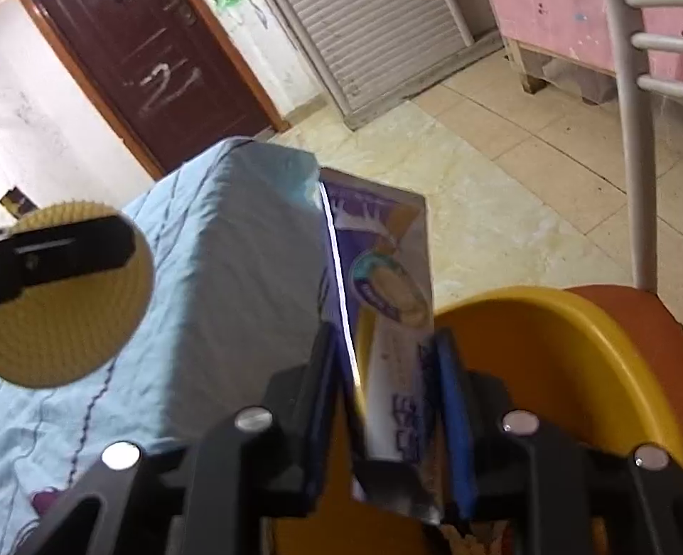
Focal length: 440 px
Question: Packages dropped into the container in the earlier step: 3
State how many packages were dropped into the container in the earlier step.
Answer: In the earlier step, 3 packages were dropped into the container.

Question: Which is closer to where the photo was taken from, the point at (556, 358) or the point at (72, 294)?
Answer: the point at (72, 294)

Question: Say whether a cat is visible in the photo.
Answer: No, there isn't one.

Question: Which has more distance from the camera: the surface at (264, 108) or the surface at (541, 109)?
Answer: the surface at (264, 108)

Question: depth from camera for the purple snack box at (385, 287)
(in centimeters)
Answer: 11.8 centimeters

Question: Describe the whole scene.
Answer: A black gripper holds a purple and white package above a yellow-orange container in a tiled room. A light blue cloth covers a surface on the left, with a round, tan textured object near it. A dark reddish-brown door and a pale slatted panel are in the background.

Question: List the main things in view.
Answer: Gripper, purple and white package, yellow-orange container, blue cloth, round tan object, door, tiled floor

